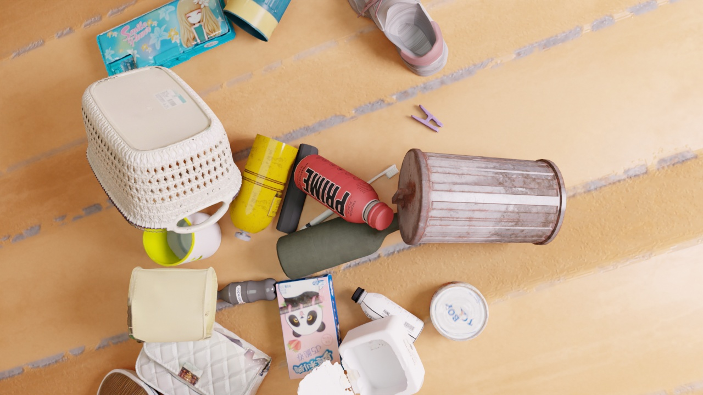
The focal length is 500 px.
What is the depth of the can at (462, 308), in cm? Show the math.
Edge pixels: (429, 312), (489, 312)
True size ≈ 9.0 cm
Size in the image = 489 − 429 = 60 px
Distance = focal length × true size ÷ size in the image = 500 × 9.0 ÷ 60 = 75.0 cm
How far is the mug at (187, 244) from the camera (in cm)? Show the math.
Edge pixels: (146, 253), (220, 229)
True size ≈ 12.3 cm
Size in the image = √((220 − 146)² + (253 − 229)²) = 78 px
Distance = focal length × true size ÷ size in the image = 500 × 12.3 ÷ 78 = 78.8 cm
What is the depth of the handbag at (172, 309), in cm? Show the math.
Edge pixels: (127, 303), (216, 303)
True size ≈ 13.4 cm
Size in the image = 216 − 127 = 89 px
Distance = focal length × true size ÷ size in the image = 500 × 13.4 ÷ 89 = 75.3 cm
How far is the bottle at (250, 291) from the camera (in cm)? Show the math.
Edge pixels: (217, 295), (275, 289)
True size ≈ 9.5 cm
Size in the image = √((275 − 217)² + (295 − 289)²) = 58 px
Distance = focal length × true size ÷ size in the image = 500 × 9.5 ÷ 58 = 81.9 cm
